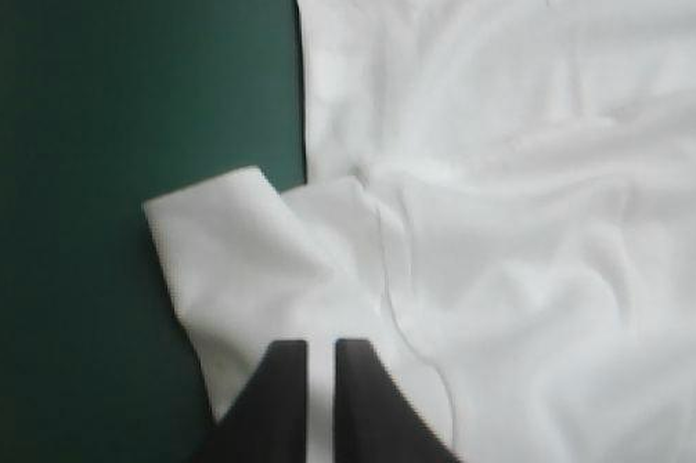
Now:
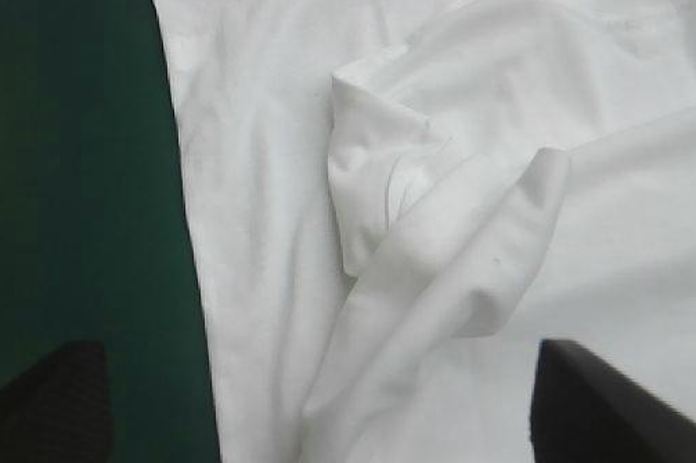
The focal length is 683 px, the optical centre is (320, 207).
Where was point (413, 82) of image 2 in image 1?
[609, 173]
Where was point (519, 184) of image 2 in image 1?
out of view
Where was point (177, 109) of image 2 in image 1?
[311, 150]
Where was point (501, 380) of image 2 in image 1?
out of view
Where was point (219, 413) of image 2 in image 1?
out of view
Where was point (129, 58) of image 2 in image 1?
[256, 67]
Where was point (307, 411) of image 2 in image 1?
out of view
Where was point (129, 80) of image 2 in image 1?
[252, 97]
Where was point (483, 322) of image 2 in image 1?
out of view
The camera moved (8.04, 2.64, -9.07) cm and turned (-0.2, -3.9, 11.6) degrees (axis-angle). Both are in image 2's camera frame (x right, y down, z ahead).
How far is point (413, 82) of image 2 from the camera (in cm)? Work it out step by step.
Same point in image 1: (609, 173)
Lens distortion: small
Without the rotation = (609, 173) rotated by (0.2, 3.9, -11.6) degrees = (652, 105)
Shift in x = 652 - 413 = 239 px
Pixels from centre = 652 - 320 = 332 px
Depth = (focal length × move right - pixels from centre × move ahead) / shift = (683 × 8.04 - 332 × (-9.07)) / 239 = (5491.32 - (-3011.24)) / 239 = 8502.56 / 239 = 35.6 cm
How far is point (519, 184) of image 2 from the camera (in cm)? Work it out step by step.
Same point in image 1: out of view, so can't triangulate
Depth ≈ 28.7 cm
